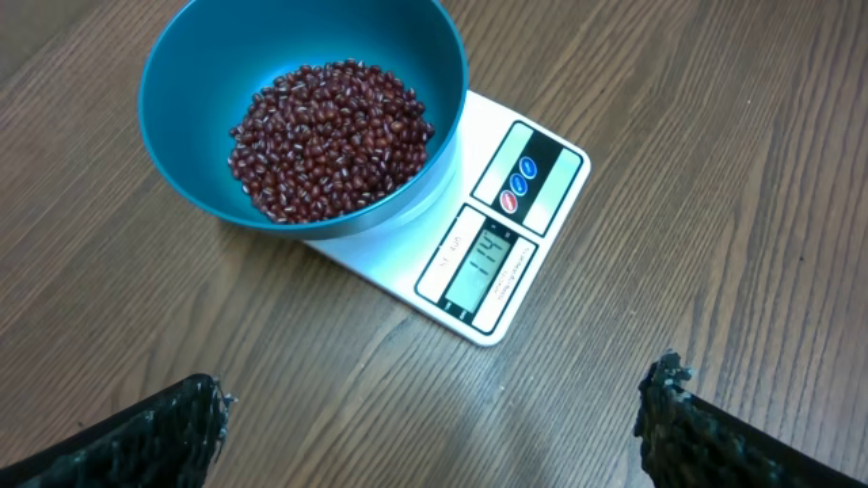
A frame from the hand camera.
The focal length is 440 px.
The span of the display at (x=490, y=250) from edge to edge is 2.1cm.
